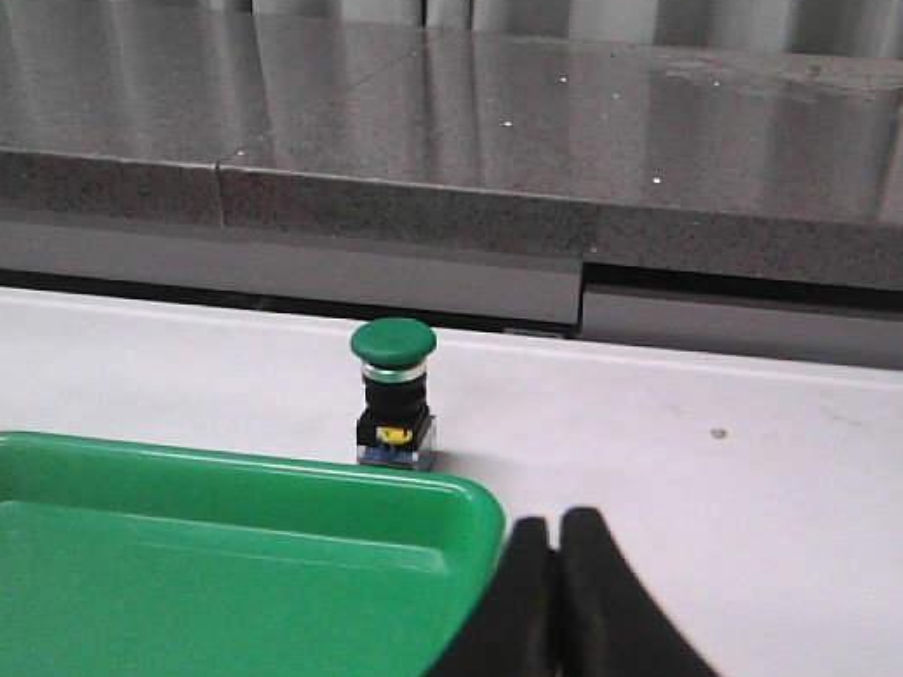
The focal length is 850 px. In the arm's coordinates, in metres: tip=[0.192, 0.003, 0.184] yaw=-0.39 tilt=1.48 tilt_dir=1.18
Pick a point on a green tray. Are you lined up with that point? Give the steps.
Green tray: pixel (216, 615)
Going straight down, the gripper lands: below the picture
Offset right in the picture ≈ -0.125 m
Offset up in the picture ≈ 0.162 m
Picture right, in the arm's axes = (cos(yaw), sin(yaw)) = (cos(-0.39), sin(-0.39)) = (0.925, -0.380)
Picture up, in the arm's axes = (-sin(yaw), cos(yaw)) = (0.380, 0.925)
Move = offset right × picture right + offset up × picture up = -0.125 × (0.925, -0.380) + 0.162 × (0.380, 0.925) = (-0.054, 0.197) m
Goal = tip + move = (0.192, 0.003) + (-0.054, 0.197) = (0.138, 0.200) m
Distance to move = √((-0.054)² + 0.197²) = 0.204 m
Lined up (within 0.02 m)? 0.204 ≥ 0.02, so no
